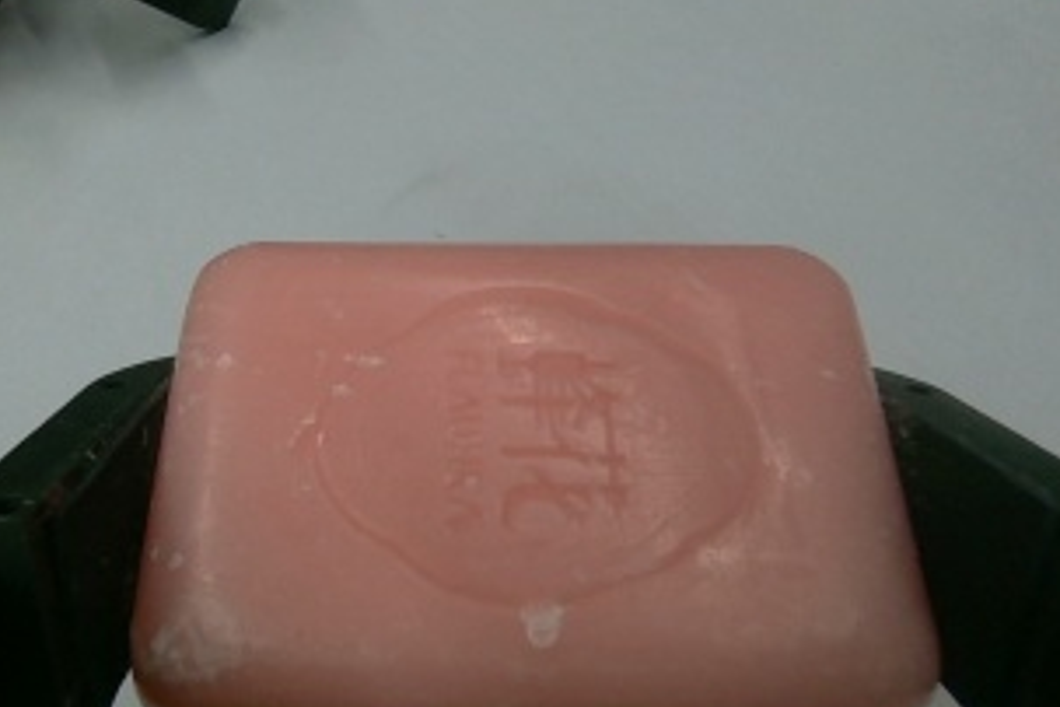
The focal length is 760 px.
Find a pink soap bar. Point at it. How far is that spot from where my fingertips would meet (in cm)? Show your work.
Where the fingertips would meet: pixel (499, 432), depth ≈ 11.2 cm
Pink soap bar: pixel (530, 505), depth ≈ 7.4 cm
Forward = object depth - fingertip depth = 7.4 - 11.2 = -3.8 cm
Right of the fingertips ≈ 0.0 cm
Down from the fingertips ≈ 0.4 cm
Straight-line distance = sqrt(forward^2 + right^2 + down^2) = sqrt((-3.8)^2 + 0.0^2 + 0.4^2) = 3.8 cm
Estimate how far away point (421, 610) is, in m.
0.07
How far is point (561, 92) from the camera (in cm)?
21.2
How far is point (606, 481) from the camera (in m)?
0.07
